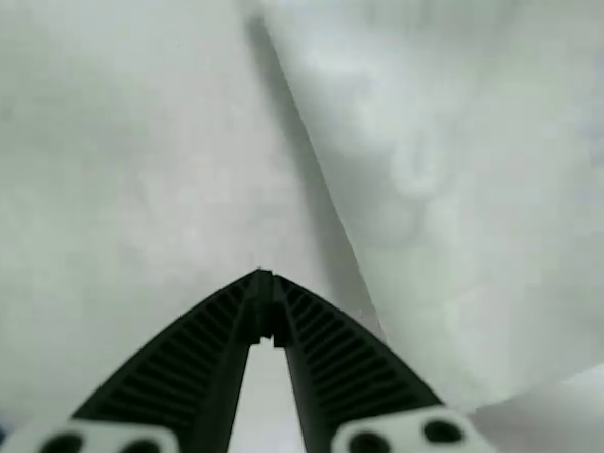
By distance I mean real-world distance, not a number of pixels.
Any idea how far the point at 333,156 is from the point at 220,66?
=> Approximately 54 millimetres
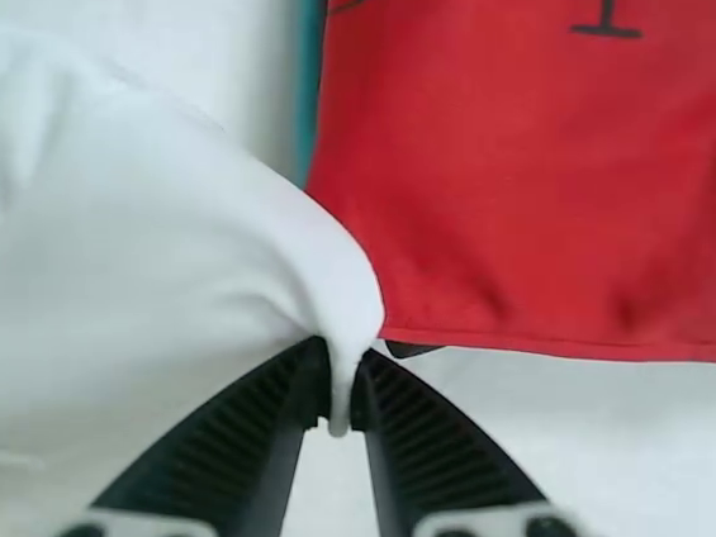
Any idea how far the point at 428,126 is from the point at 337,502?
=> Approximately 121 millimetres
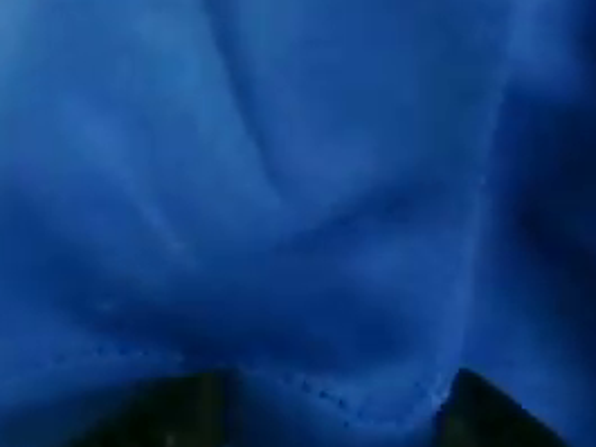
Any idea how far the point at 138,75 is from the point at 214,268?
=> Approximately 27 millimetres
